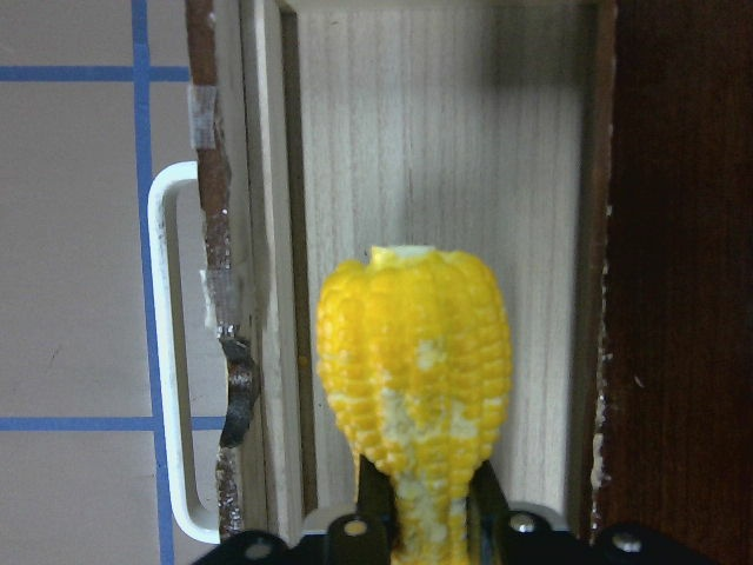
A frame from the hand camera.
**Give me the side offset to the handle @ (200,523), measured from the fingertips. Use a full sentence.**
The lateral shift required before the jaws line up with the handle @ (200,523) is 3.7 inches to the left.

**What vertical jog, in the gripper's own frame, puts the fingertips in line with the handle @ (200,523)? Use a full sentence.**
In the gripper's frame, the handle @ (200,523) sits relative to its pointing line, up or down, at 2.3 inches down.

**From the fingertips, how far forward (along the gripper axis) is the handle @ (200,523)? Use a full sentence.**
The approach depth from the fingertips to the handle @ (200,523) is about 3.1 inches.

